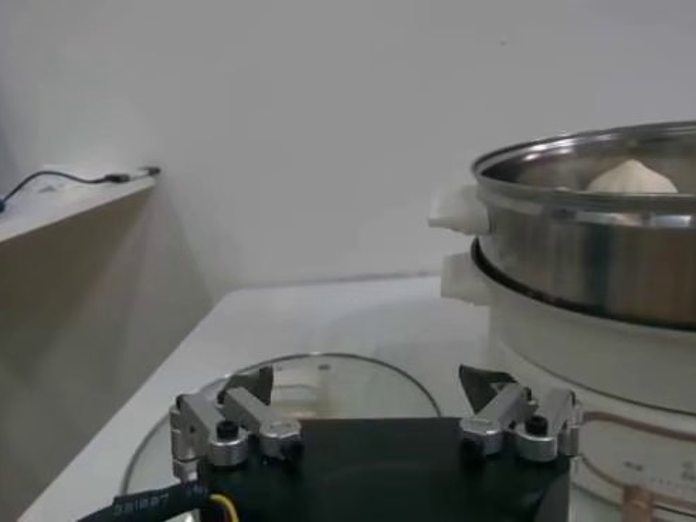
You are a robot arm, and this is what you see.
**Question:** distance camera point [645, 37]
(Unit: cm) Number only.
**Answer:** 59.2

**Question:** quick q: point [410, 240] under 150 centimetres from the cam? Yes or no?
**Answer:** Yes

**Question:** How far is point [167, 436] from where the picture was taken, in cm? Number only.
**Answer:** 45.0

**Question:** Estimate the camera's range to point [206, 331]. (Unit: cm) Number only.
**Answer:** 65.9

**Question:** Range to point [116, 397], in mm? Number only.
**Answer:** 912

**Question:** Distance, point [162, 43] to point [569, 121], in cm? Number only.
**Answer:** 59.4

